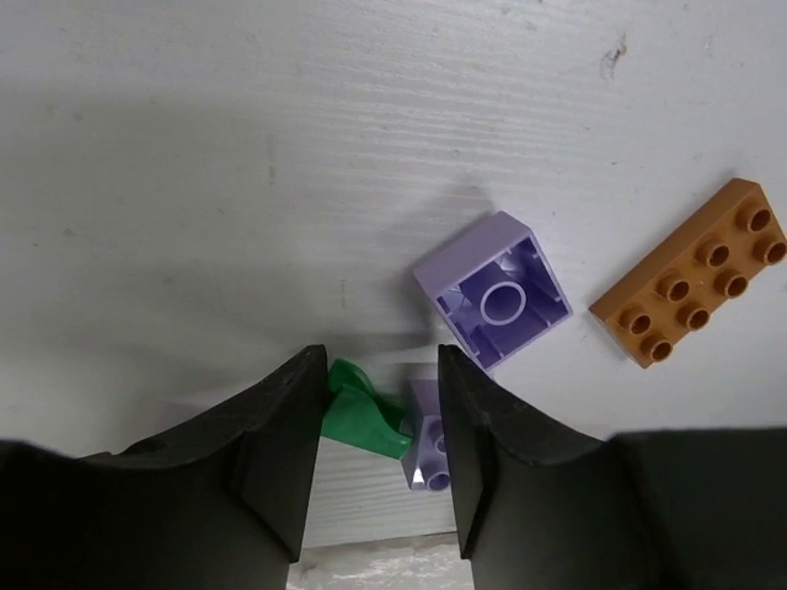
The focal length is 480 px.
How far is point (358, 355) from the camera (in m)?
0.15
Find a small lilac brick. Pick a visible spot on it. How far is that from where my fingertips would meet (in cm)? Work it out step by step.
Where the fingertips would meet: pixel (378, 354), depth ≈ 14.9 cm
Small lilac brick: pixel (490, 283), depth ≈ 12.9 cm
Forward = object depth − fingertip depth = 12.9 − 14.9 = -2.0 cm
Right of the fingertips ≈ 3.1 cm
Down from the fingertips ≈ -2.1 cm
Distance = √(forward² + right² + down²) = √((-2.0)² + 3.1² + (-2.1)²) = 4.2 cm
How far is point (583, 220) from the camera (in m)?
0.15
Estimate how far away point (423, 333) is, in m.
0.15
